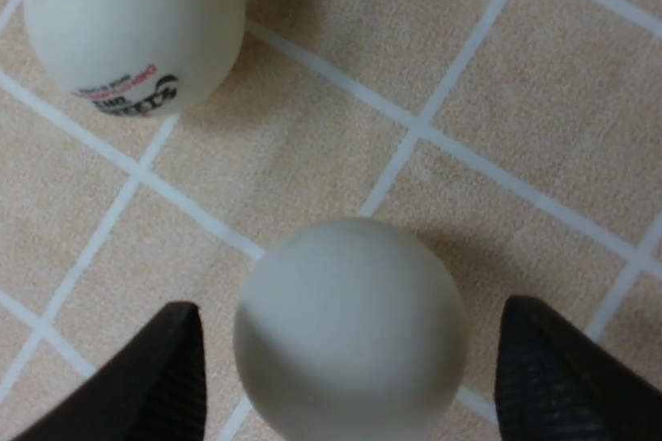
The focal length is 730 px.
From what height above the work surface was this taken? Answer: It's 14.7 centimeters up.
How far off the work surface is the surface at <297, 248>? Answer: It's 2.9 centimeters up.
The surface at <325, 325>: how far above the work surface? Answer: Its height is 3.5 centimeters.
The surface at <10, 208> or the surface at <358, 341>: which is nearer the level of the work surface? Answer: The surface at <10, 208> is lower.
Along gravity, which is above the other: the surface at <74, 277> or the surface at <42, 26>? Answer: It's the surface at <42, 26>.
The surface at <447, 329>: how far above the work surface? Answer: Its height is 2.9 centimeters.
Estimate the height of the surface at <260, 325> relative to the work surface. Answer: It's 3.2 centimeters up.
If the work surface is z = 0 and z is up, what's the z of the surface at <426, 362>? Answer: It's 3.2 centimeters up.
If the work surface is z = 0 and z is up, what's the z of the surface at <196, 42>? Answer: It's 2.8 centimeters up.
